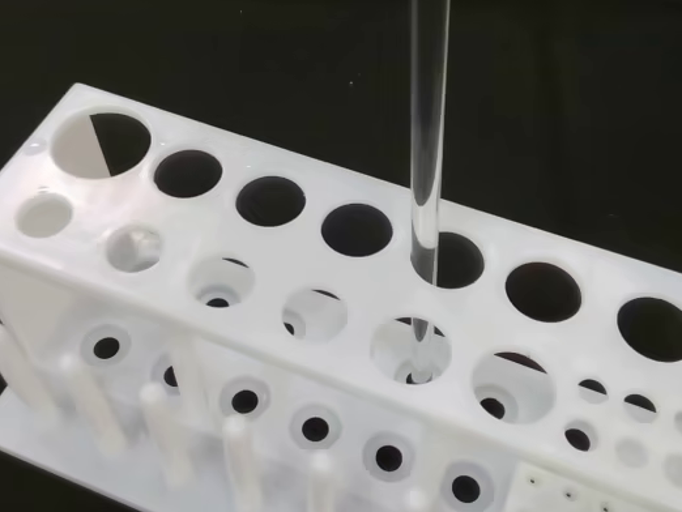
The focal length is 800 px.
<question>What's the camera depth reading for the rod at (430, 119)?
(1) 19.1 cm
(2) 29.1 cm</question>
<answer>(1)</answer>
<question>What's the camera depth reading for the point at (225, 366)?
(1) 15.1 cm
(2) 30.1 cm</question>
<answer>(2)</answer>
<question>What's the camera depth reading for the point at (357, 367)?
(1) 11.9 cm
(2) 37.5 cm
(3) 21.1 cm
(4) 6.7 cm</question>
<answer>(3)</answer>
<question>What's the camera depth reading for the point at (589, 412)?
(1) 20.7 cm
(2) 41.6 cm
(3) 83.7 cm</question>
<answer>(1)</answer>
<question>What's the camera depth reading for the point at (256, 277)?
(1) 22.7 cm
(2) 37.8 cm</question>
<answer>(1)</answer>
